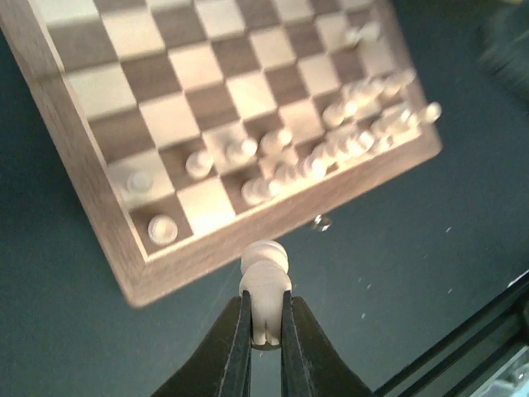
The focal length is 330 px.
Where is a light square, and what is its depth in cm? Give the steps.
Location: (168, 116)
Edges: (162, 97), (177, 142)
Size in the image = √((177 - 162)² + (142 - 97)²) = 47 px
True size ≈ 3.0 cm
Distance = focal length · true size / size in the image = 330 · 3.0 / 47 = 21.1 cm
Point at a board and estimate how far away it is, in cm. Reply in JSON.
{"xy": [140, 84], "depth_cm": 20.2}
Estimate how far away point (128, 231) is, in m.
0.19
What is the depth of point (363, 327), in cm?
27.9
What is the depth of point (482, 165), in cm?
35.4
